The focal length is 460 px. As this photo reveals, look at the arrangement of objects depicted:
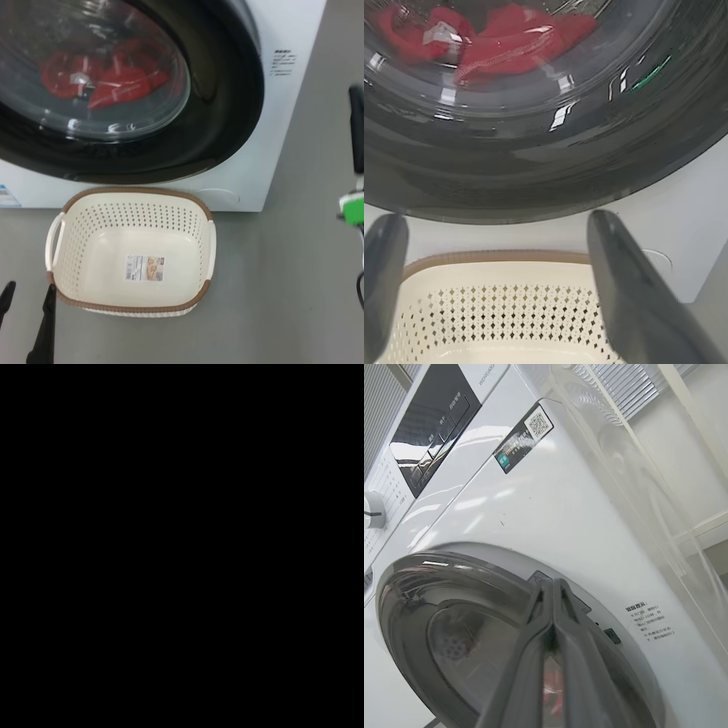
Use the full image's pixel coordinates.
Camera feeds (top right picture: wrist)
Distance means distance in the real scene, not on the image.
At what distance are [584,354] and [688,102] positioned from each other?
342 millimetres

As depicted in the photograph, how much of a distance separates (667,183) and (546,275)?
167 mm

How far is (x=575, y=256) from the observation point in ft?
1.730

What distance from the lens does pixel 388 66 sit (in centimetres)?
37.8

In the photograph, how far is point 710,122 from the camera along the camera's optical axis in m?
0.400

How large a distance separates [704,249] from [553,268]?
16.7 cm

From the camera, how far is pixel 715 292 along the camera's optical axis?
0.715 meters

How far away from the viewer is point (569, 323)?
568 mm

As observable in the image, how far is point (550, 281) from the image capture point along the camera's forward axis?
1.750 ft

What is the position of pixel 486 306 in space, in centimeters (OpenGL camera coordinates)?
(-7.1, -14.7, -54.0)

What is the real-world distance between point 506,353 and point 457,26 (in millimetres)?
383

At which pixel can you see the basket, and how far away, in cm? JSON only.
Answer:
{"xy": [477, 311], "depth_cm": 54.1}

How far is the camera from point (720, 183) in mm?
470

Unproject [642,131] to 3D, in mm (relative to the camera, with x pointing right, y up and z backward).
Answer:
(81, 43, -405)

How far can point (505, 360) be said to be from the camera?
55.5 centimetres
